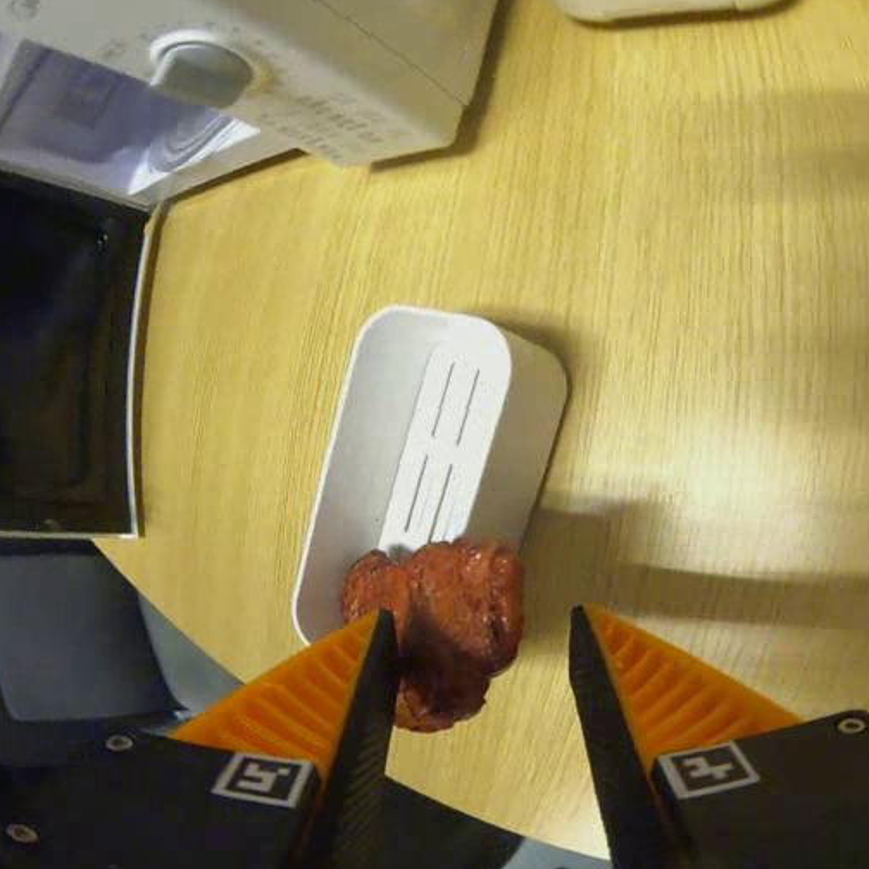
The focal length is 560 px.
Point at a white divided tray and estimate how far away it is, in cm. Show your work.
Location: (457, 390)
Endpoints: (326, 463), (528, 513)
Size in the image = sqrt((528 - 326)**2 + (513 - 463)**2) = 208 px
Actual size ~ 8.6 cm
Depth = focal length * actual size / size in the image = 560 * 8.6 / 208 = 23.2 cm
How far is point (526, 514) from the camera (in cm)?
22.6
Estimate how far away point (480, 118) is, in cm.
26.5
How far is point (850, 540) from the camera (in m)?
0.167
